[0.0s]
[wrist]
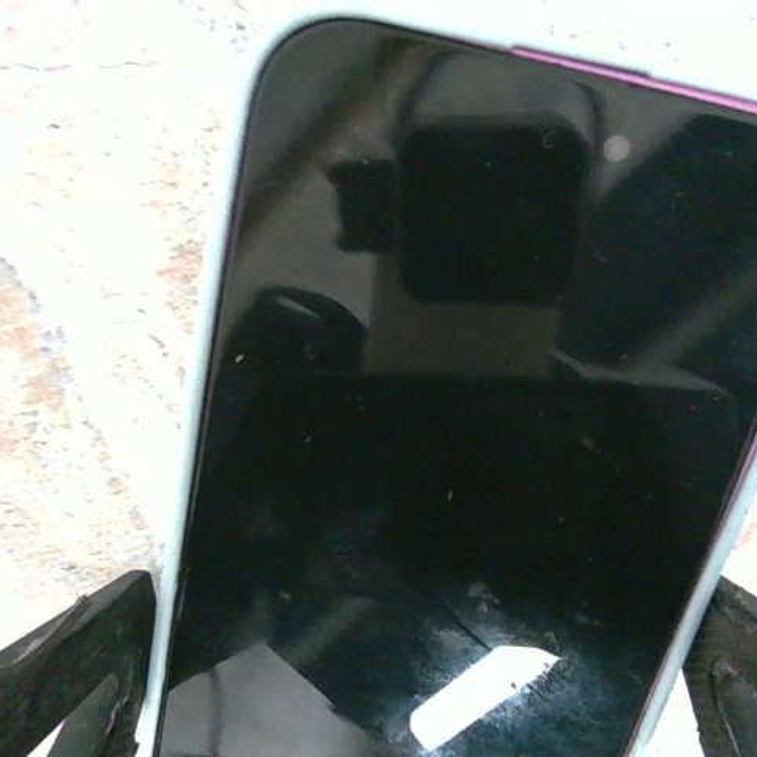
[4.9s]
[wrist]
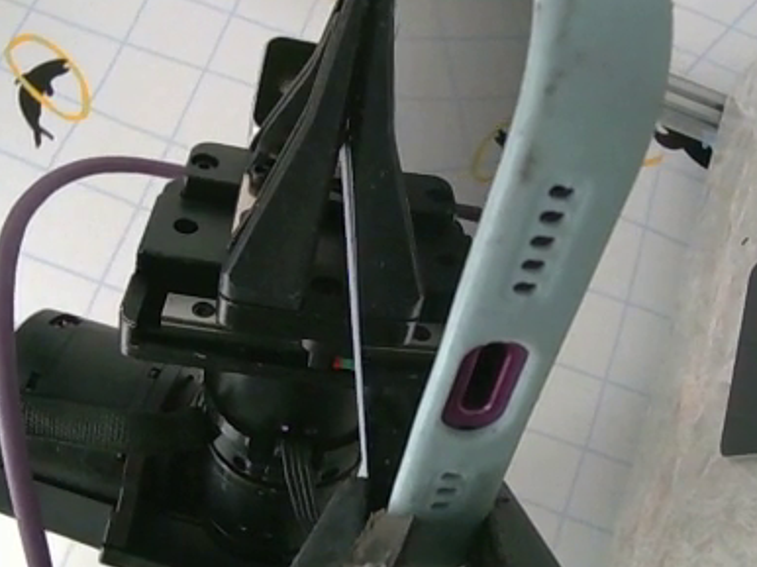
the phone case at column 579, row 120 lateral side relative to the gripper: Right
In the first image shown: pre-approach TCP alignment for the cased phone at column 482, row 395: 8 mm right / 33 mm up
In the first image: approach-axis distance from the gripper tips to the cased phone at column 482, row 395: 7 mm
